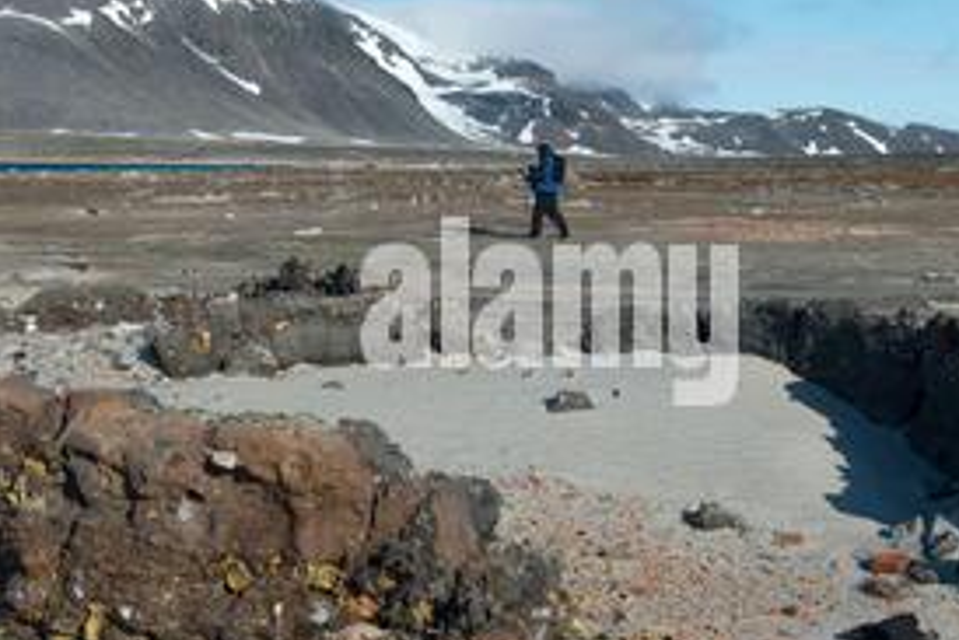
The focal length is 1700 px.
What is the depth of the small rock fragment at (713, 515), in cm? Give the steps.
Edge pixels: (681, 518), (743, 519)
Physical size ≈ 32.7 cm
Size in the image = √((743 - 681)² + (519 - 518)²) = 62 px
Depth = focal length · physical size / size in the image = 1700 · 32.7 / 62 = 896.6 cm
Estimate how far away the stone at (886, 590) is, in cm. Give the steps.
Edge pixels: (859, 586), (913, 586)
Physical size ≈ 26.1 cm
Size in the image = 913 - 859 = 54 px
Depth = focal length · physical size / size in the image = 1700 · 26.1 / 54 = 821.7 cm
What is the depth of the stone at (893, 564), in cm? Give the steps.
Edge pixels: (867, 563), (913, 563)
Physical size ≈ 22.7 cm
Size in the image = 913 - 867 = 46 px
Depth = focal length · physical size / size in the image = 1700 · 22.7 / 46 = 838.9 cm
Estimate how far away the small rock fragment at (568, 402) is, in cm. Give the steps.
Edge pixels: (542, 403), (592, 399)
Physical size ≈ 32.0 cm
Size in the image = √((592 - 542)² + (403 - 399)²) = 50 px
Depth = focal length · physical size / size in the image = 1700 · 32.0 / 50 = 1088.0 cm
